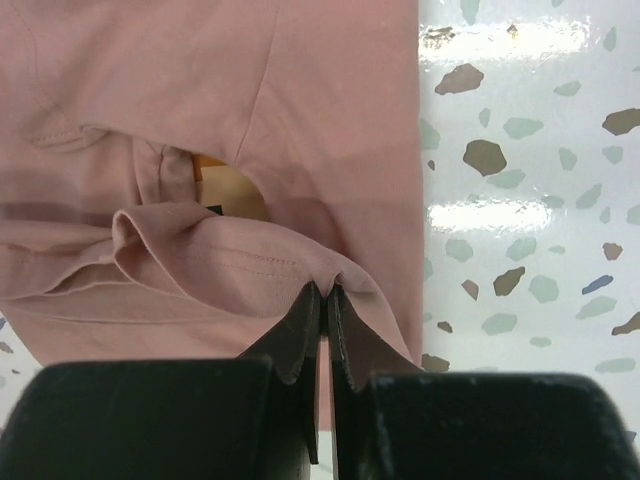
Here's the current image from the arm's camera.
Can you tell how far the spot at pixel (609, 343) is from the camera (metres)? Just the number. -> 0.222
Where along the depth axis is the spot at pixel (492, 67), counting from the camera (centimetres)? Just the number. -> 17.4
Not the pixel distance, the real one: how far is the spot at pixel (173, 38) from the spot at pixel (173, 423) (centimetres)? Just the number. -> 18.2
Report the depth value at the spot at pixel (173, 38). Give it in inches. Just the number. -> 6.7
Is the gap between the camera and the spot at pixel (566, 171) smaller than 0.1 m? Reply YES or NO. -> NO
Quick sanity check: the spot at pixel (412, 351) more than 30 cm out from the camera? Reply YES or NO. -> NO
